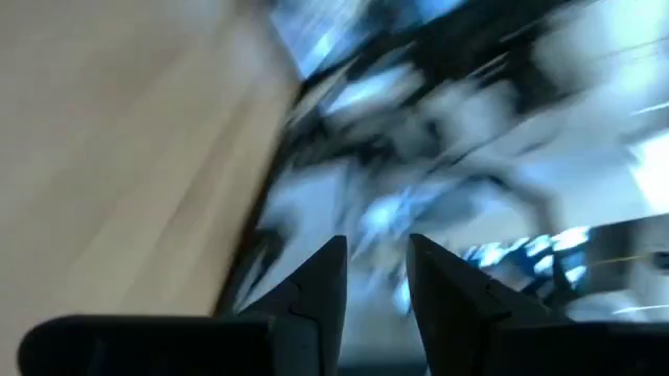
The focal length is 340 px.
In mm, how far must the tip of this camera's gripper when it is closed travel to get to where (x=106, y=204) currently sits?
269

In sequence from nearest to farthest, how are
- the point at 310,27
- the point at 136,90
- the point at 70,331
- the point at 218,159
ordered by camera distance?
the point at 70,331, the point at 136,90, the point at 218,159, the point at 310,27

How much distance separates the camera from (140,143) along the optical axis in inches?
12.97

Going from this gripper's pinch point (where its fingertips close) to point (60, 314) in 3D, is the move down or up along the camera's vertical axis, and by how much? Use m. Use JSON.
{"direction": "down", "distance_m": 0.067}

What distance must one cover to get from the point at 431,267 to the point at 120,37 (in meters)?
0.392

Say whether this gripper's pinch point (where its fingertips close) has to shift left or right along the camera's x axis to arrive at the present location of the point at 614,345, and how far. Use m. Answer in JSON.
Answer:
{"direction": "right", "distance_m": 0.018}

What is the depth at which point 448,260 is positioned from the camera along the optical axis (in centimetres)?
8.4

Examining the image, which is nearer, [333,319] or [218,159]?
[333,319]

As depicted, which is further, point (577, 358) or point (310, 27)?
point (310, 27)

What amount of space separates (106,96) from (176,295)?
7.74 inches

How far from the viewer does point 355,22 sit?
2.223 ft

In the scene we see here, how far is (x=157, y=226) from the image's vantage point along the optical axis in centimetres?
32.5

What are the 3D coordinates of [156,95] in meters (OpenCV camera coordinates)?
(-0.196, -0.104, 0.363)

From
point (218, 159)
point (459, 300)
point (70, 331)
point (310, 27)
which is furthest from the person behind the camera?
point (310, 27)

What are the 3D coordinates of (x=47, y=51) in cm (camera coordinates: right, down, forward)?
(-23.1, -11.2, 26.7)

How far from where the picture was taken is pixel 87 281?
25.5cm

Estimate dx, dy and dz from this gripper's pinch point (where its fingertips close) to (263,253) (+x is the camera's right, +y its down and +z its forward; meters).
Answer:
(-0.105, 0.060, 0.325)

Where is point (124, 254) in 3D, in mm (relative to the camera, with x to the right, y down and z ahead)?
(-183, 54, 289)

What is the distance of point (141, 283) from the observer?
11.68 inches

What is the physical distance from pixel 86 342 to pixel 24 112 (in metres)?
0.298

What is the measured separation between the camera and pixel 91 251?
0.264 metres

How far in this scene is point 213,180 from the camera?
0.417 meters

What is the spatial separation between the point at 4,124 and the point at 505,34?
47.4 centimetres

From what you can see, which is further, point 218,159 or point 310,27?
point 310,27

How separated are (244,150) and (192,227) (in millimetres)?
163

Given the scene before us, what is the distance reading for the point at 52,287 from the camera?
0.234 m
